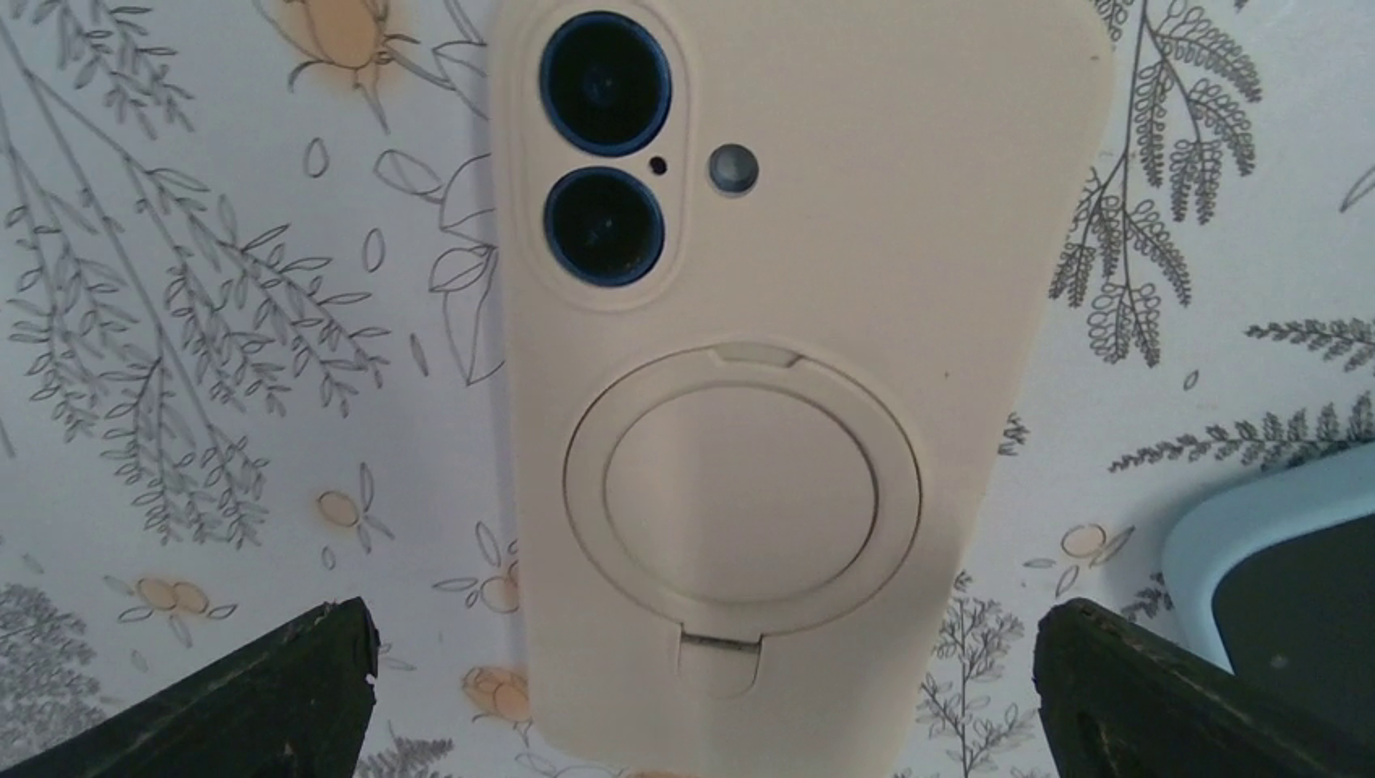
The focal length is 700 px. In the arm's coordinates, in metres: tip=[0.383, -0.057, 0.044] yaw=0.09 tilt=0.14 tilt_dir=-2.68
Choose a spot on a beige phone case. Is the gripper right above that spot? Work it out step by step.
Beige phone case: pixel (761, 396)
Spot straight below the gripper: (723, 518)
Gap right in the picture ≈ 0.006 m
Gap up in the picture ≈ 0.025 m
Picture right, in the arm's axes = (cos(yaw), sin(yaw)) = (cos(0.09), sin(0.09)) = (0.996, 0.090)
Picture up, in the arm's axes = (-sin(yaw), cos(yaw)) = (-0.090, 0.996)
Move = gap right * picture right + gap up * picture up = 0.006 * (0.996, 0.090) + 0.025 * (-0.090, 0.996) = (0.004, 0.025) m
New position = tip + move = (0.383, -0.057) + (0.004, 0.025) = (0.387, -0.032) m
Length of the move = sqrt(0.004^2 + 0.025^2) = 0.025 m
Lined up (within 0.02 m)? 0.025 >= 0.02, so no
